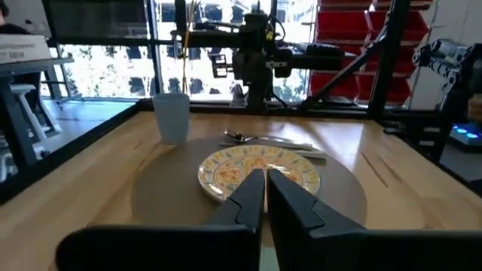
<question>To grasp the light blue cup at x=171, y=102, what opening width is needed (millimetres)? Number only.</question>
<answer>67</answer>
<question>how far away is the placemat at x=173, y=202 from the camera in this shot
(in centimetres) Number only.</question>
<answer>35.8</answer>
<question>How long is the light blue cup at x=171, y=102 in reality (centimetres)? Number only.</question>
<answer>11.6</answer>
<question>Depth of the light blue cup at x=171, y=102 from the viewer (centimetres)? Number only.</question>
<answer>51.5</answer>
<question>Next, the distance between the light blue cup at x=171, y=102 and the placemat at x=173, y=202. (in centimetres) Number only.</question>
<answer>23.7</answer>
